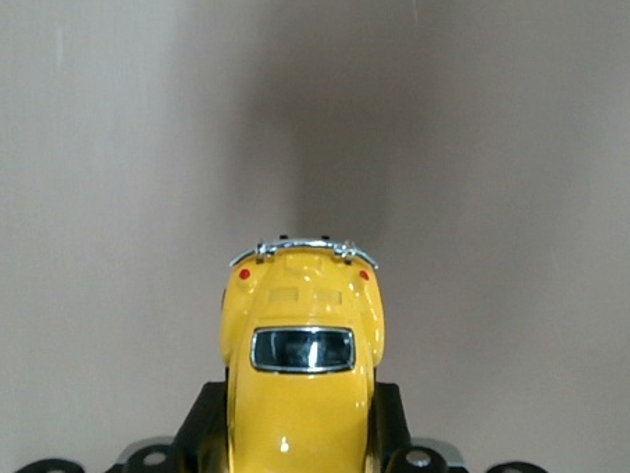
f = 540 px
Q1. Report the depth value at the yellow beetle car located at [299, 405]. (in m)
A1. around 0.131 metres

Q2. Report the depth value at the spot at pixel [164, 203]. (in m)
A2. around 0.286 metres

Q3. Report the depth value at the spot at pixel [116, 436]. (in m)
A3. around 0.333 metres

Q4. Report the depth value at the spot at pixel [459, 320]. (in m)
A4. around 0.345 metres

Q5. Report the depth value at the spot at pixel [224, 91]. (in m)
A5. around 0.270 metres

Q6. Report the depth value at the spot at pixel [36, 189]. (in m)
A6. around 0.273 metres

